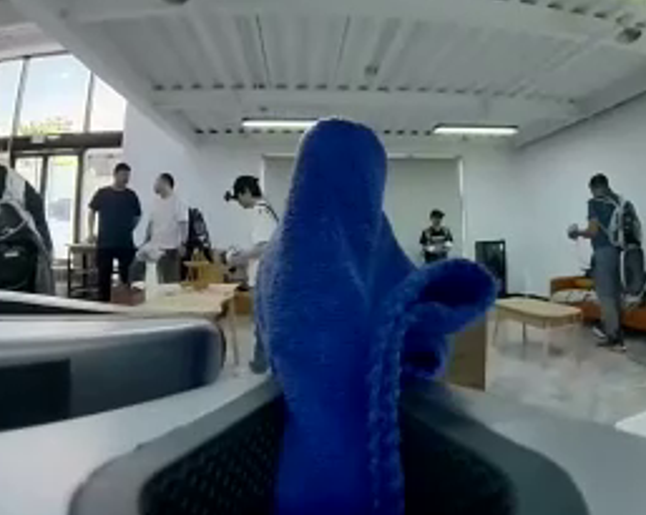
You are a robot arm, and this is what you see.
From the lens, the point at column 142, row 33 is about 2.771 m away.
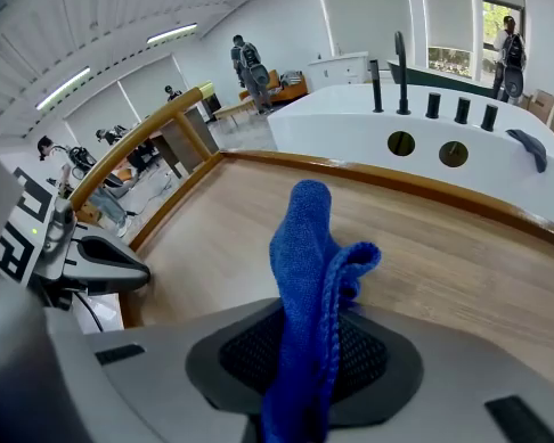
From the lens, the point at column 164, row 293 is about 0.178 m away.
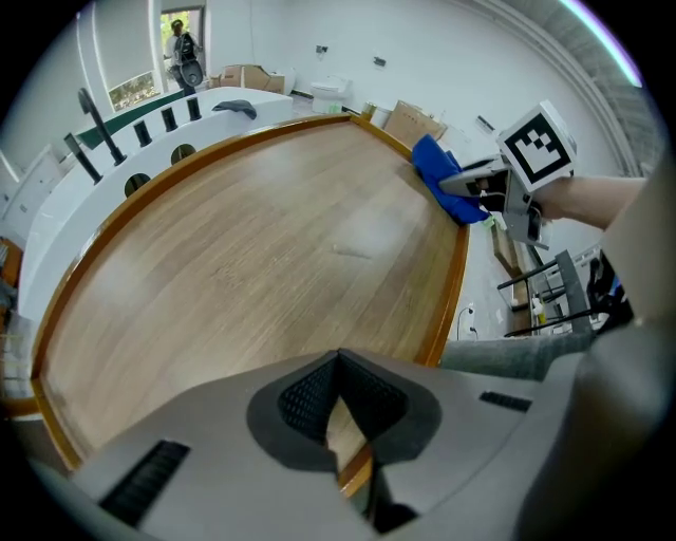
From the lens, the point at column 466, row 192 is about 0.174 m away.
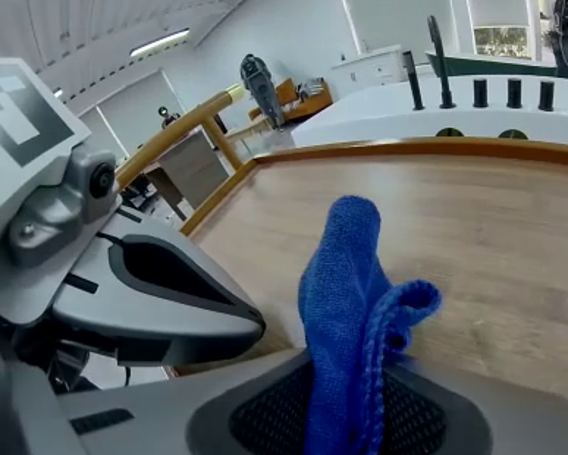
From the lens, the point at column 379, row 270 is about 0.105 m away.
